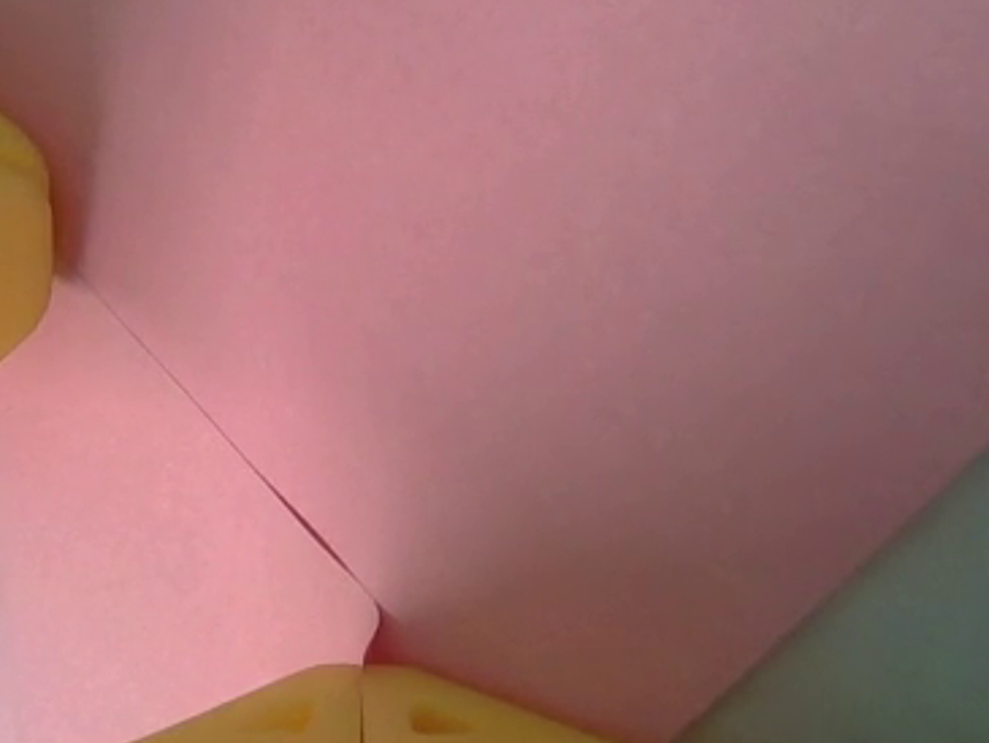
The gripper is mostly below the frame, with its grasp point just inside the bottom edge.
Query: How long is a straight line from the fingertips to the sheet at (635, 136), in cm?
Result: Approximately 5.5 cm.
